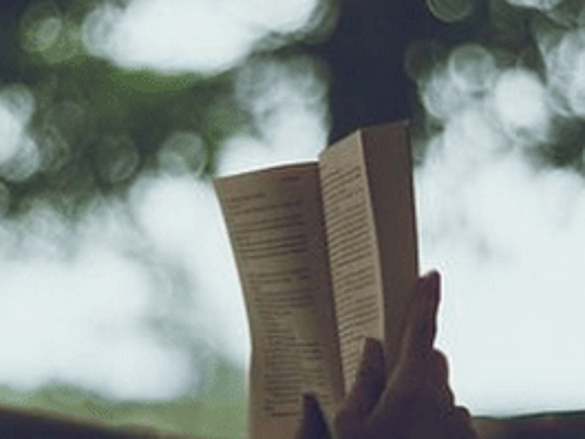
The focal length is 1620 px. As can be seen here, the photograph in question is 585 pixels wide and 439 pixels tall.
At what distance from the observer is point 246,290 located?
4.51ft

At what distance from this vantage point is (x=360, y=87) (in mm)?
6347

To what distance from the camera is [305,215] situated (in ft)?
4.18

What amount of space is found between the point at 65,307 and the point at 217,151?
1078mm

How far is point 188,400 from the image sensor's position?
7.40m

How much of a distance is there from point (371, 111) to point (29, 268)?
221 centimetres

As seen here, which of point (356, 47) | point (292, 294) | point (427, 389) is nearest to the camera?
point (427, 389)

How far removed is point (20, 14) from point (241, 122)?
1.10 m

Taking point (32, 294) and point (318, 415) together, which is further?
point (32, 294)

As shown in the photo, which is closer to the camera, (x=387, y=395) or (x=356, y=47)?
(x=387, y=395)

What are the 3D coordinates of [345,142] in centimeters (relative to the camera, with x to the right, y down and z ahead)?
(4, -6, 116)

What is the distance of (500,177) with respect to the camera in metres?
7.08

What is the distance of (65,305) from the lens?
7.51m

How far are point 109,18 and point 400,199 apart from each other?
6135 millimetres

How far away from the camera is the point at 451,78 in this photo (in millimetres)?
6909

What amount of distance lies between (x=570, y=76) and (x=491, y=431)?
4926 mm

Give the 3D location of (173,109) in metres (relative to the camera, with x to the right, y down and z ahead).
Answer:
(-0.53, -0.49, 7.24)

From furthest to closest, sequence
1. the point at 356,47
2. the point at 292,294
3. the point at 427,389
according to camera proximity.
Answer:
1. the point at 356,47
2. the point at 292,294
3. the point at 427,389

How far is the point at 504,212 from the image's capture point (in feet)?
23.2

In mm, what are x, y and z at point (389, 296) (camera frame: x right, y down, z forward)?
(67, 53, 1122)

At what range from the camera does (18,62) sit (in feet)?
23.6

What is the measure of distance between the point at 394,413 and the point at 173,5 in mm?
6189

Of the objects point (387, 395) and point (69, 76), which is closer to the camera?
point (387, 395)
